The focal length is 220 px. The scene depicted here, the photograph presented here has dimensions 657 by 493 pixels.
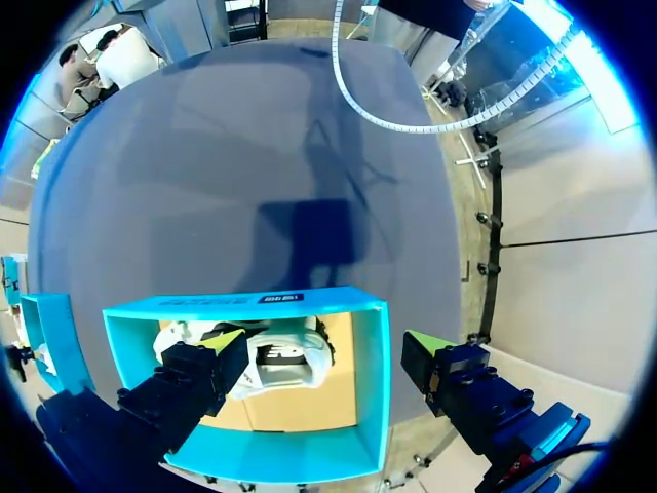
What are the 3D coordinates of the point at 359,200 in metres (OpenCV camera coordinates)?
(0.056, -0.086, 0.361)

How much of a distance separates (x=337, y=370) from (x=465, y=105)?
7.056 feet

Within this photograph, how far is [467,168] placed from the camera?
130.3 cm

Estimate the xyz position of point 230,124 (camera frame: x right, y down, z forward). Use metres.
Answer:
(-0.186, -0.245, 0.338)

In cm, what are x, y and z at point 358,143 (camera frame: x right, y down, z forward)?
(6.0, -20.2, 36.7)

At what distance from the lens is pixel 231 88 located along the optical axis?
34.1 centimetres

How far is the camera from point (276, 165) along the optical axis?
0.346 m

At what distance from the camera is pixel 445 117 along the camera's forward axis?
1304mm

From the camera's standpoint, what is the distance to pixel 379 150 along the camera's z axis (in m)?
0.372

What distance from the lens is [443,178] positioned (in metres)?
0.389

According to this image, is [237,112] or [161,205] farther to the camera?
[237,112]

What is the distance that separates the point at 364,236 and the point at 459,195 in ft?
4.290

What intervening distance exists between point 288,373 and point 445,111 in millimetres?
1955

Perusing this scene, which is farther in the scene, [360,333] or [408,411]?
[408,411]

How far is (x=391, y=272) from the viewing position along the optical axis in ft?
1.187

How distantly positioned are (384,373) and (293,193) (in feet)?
0.967

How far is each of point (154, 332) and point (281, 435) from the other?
311 mm

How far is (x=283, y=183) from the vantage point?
1.136 feet

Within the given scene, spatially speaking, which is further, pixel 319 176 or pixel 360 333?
pixel 319 176

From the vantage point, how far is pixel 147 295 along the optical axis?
30.2cm
